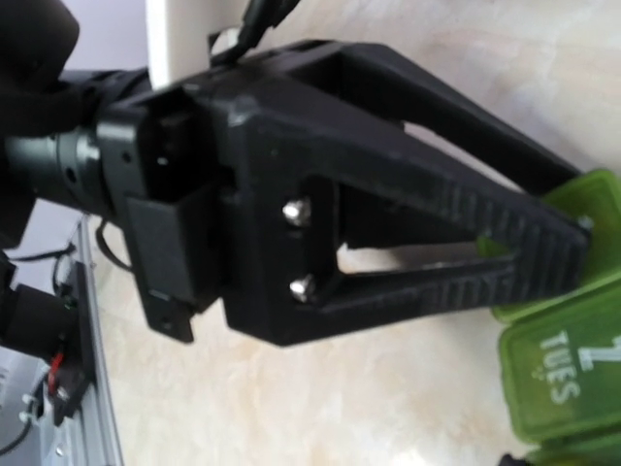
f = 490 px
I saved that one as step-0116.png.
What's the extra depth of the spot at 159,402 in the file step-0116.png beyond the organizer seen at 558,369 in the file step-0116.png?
17.5 centimeters

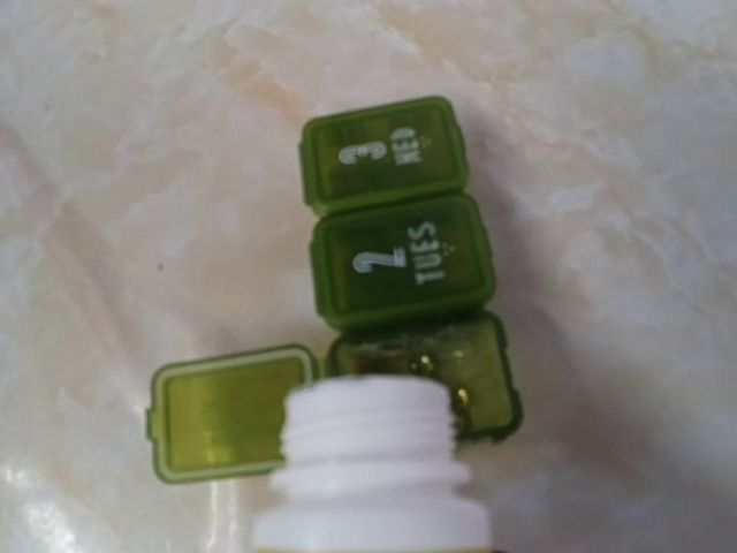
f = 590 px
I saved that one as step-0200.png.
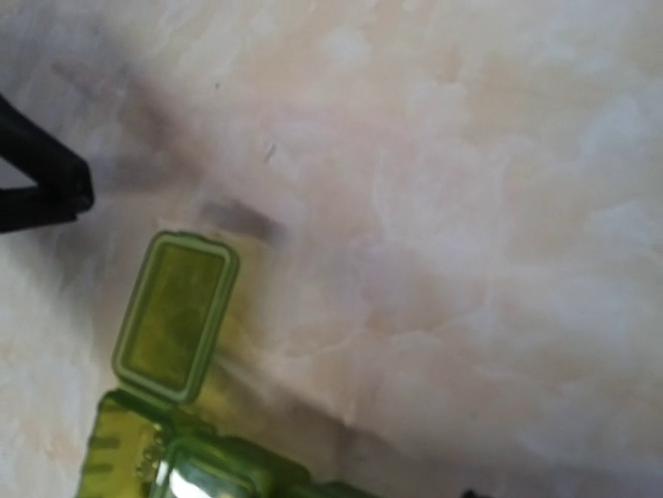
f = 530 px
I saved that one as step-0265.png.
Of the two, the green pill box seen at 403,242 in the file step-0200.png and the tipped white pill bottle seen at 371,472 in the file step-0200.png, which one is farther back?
the green pill box

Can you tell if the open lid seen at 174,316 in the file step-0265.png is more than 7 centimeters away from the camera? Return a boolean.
true

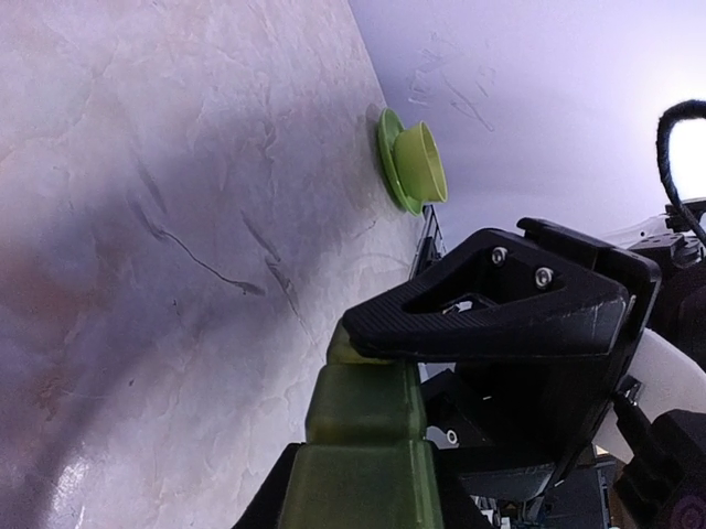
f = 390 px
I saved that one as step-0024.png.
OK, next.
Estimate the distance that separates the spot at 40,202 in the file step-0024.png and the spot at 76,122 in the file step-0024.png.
3.6 centimeters

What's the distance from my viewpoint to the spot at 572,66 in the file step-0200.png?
17.7 centimeters

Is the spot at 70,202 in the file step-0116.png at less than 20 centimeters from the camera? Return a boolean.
true

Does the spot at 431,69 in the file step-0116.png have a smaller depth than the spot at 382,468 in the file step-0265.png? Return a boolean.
false

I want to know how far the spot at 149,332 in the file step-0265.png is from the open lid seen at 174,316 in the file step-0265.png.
0.8 centimeters

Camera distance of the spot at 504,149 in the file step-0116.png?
12.6 centimeters

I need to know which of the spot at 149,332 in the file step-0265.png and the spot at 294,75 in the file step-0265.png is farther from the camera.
the spot at 294,75 in the file step-0265.png

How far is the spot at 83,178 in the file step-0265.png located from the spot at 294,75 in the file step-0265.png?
6.7 centimeters

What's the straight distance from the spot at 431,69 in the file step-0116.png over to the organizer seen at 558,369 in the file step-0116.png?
14.8 centimeters

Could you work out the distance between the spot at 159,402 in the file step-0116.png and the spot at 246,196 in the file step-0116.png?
21.1 centimeters

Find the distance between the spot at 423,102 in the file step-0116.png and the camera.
13.3 centimeters

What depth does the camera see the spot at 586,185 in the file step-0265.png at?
10.7 centimeters

